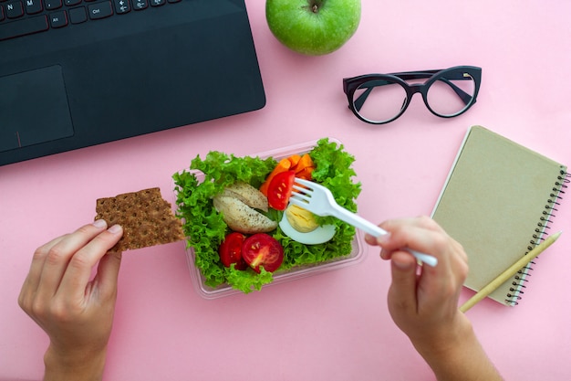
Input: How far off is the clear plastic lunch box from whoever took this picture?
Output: ~755 millimeters.
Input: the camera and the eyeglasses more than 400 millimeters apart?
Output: Yes.
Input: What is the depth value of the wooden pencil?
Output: ~757 millimeters.
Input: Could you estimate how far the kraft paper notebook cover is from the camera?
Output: ~769 millimeters.
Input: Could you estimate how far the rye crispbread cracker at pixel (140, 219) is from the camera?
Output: ~694 millimeters.
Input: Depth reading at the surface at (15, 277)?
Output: ~780 millimeters.
